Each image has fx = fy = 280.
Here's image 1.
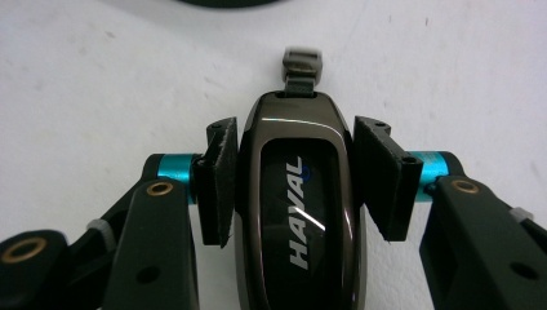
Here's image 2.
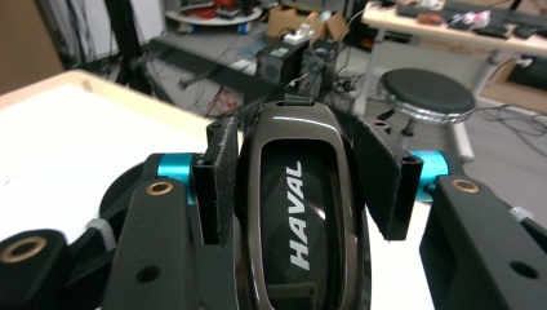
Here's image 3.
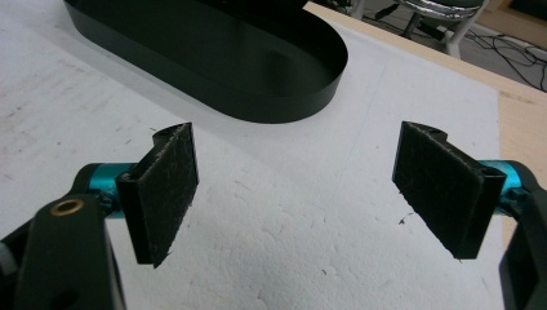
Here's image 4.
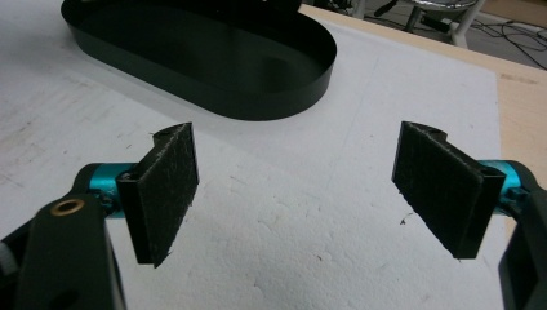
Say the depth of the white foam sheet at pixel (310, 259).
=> Roughly 17 cm.
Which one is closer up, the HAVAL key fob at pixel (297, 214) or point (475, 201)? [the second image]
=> The closer one is point (475, 201).
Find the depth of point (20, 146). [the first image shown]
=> Roughly 15 cm.
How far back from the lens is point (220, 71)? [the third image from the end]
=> I'd say 27 cm.
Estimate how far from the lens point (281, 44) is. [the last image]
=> It's roughly 31 cm from the lens.
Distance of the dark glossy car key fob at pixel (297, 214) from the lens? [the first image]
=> 9 cm or so.
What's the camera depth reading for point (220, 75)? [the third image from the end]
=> Looks like 27 cm.
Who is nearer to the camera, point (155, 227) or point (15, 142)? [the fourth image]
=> Point (155, 227), I think.
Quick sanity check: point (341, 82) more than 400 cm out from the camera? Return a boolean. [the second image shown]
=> false
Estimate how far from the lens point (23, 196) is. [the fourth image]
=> It's roughly 18 cm from the lens.
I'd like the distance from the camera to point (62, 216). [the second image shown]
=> Point (62, 216) sits about 34 cm away.
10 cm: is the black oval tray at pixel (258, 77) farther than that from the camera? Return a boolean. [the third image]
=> true
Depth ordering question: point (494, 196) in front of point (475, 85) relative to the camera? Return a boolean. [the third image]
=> true
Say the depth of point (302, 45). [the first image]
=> It's 17 cm away.
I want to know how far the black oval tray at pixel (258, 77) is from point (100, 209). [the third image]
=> Roughly 22 cm.
